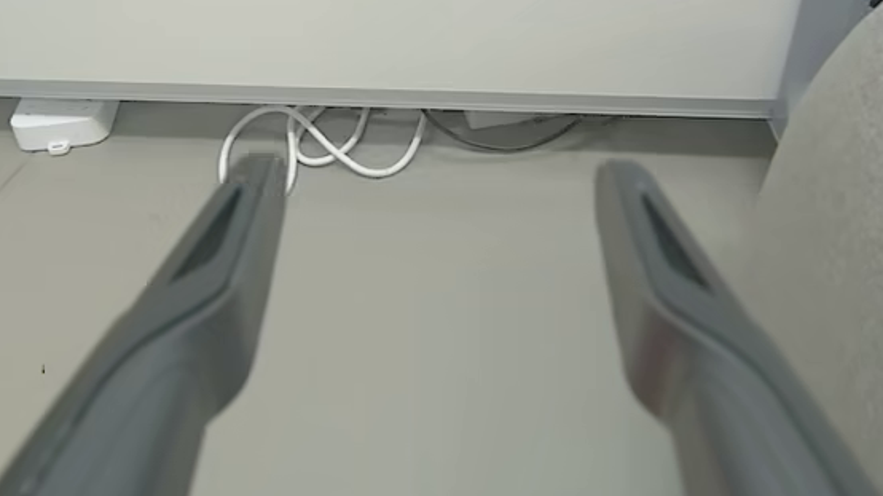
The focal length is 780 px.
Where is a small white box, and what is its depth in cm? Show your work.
Position in the image: (59, 126)
Endpoints: (11, 127), (110, 127)
Size in pixels = 110 - 11 = 99 px
Real size: about 9.8 cm
Depth = focal length * real size / size in pixels = 780 * 9.8 / 99 = 77.2 cm
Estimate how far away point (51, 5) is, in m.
0.70
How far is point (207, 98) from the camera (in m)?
0.75
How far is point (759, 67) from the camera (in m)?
0.67
